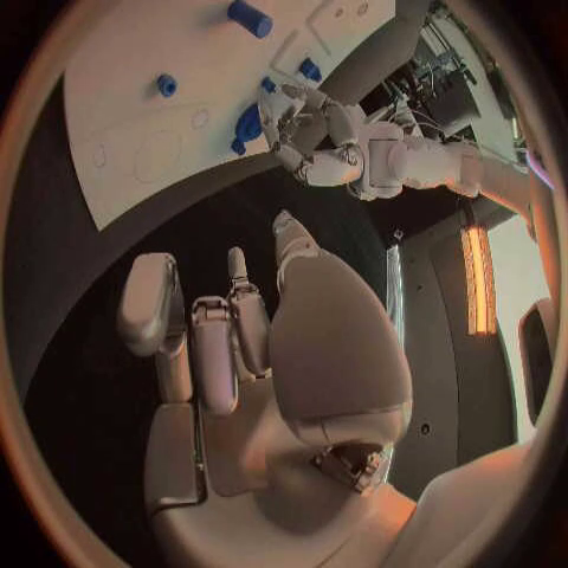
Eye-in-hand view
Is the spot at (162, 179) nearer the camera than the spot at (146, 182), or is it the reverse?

the spot at (146, 182)

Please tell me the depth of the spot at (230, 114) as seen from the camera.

~16.4cm

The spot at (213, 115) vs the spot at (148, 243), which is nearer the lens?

the spot at (213, 115)

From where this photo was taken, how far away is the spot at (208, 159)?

~21.3cm

